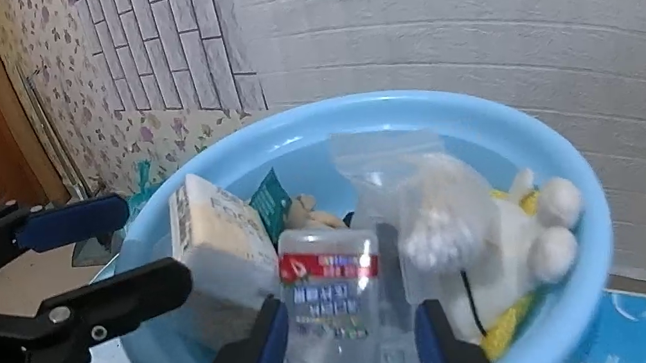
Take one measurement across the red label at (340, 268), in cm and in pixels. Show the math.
Real size ≈ 3.9 cm
Endpoints: (279, 268), (377, 268)
Size in the image = 377 − 279 = 98 px
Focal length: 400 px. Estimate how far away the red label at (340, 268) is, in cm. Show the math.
Distance from the camera = focal length × real size / size in the image = 400 × 3.9 / 98 = 15.9 cm
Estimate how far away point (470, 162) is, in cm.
25.9
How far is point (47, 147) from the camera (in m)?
1.590
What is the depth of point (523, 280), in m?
0.167
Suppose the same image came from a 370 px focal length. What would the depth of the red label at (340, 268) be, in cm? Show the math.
Distance from the camera = focal length × real size / size in the image = 370 × 3.9 / 98 = 14.7 cm
